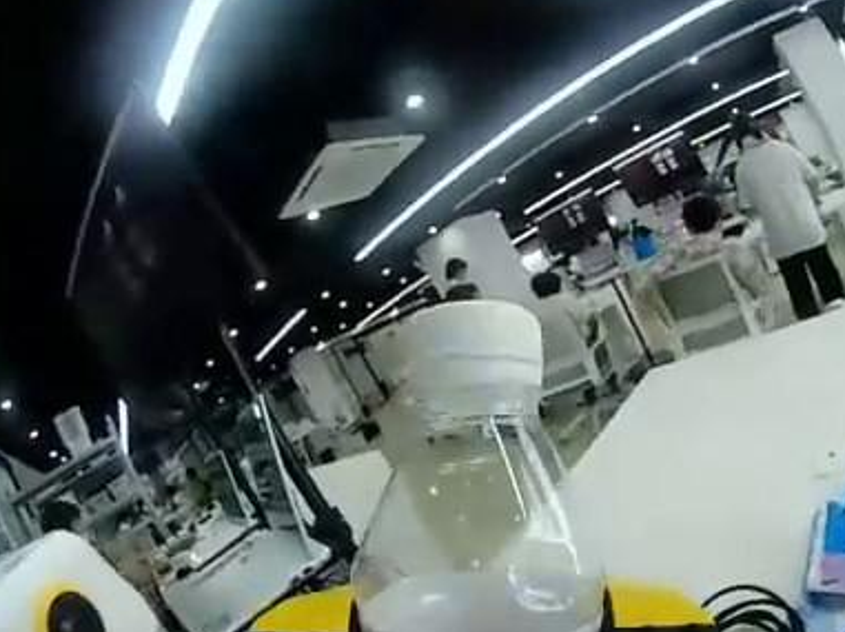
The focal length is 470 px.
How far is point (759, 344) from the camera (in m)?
0.904
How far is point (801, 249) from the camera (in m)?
2.097
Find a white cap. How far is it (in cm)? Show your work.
Pixel: (462, 342)
Opposite edges: (405, 351), (540, 341)
Span in pixels = √((540 - 405)² + (351 - 341)²) = 135 px
Actual span ≈ 3.0 cm
Distance = focal length × actual span / span in pixels = 470 × 3.0 / 135 = 10.4 cm
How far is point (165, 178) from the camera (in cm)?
46.9
